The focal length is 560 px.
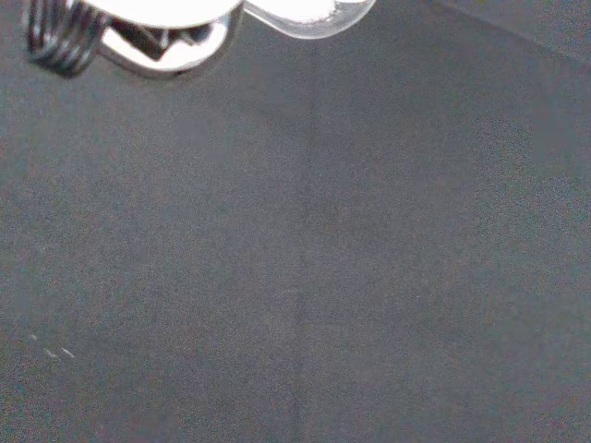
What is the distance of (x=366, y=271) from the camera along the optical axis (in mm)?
307

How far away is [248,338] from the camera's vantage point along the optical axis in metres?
0.261

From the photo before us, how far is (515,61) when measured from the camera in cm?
49.5

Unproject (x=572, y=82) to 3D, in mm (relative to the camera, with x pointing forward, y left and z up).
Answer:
(511, -246, 126)

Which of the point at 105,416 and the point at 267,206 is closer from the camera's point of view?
the point at 105,416

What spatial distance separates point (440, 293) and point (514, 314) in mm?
49

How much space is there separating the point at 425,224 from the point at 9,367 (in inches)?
9.15

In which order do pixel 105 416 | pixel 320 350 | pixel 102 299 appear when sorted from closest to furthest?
pixel 105 416
pixel 102 299
pixel 320 350

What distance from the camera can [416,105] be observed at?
40.8 centimetres

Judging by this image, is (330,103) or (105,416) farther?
(330,103)

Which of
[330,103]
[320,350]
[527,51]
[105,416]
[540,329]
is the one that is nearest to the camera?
[105,416]

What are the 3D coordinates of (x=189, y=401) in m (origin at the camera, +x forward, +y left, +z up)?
(0.236, 0.045, -0.075)

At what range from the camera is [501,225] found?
36.9 centimetres

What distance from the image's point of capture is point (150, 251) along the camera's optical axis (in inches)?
10.53

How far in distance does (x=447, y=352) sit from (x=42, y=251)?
8.04 inches

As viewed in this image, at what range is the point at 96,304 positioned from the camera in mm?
244

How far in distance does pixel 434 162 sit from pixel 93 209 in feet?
0.725

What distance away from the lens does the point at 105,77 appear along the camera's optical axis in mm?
316

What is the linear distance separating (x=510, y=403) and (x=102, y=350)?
8.03 inches

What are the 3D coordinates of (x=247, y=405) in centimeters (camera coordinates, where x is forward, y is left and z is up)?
(24.4, 2.2, -7.9)

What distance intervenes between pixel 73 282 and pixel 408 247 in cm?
18.2

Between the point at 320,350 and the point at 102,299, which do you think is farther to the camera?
the point at 320,350

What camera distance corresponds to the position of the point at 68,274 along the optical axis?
0.811 ft
